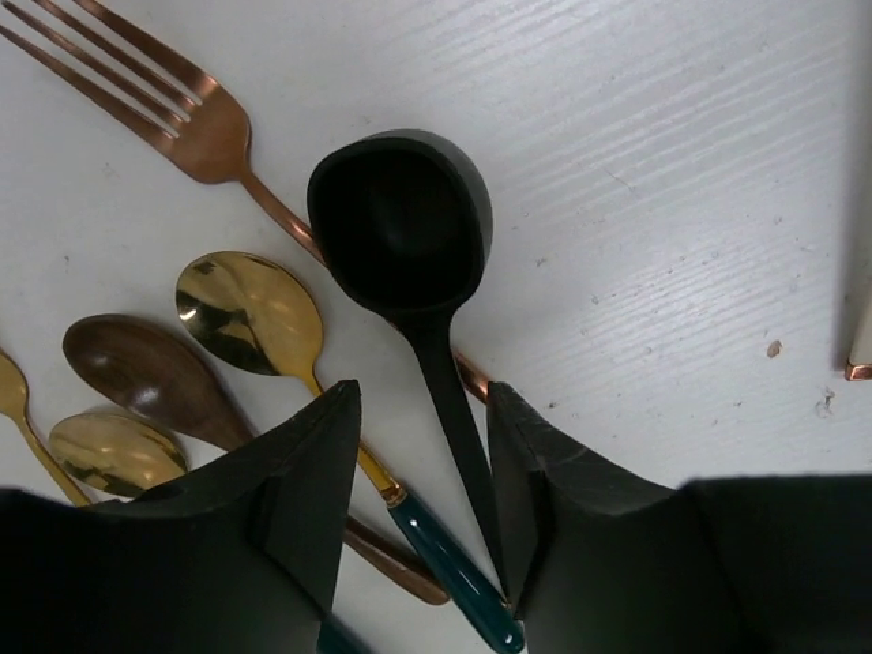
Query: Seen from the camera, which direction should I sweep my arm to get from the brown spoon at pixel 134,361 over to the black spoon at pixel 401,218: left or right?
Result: Right
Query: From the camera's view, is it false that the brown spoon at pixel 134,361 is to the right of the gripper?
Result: Yes
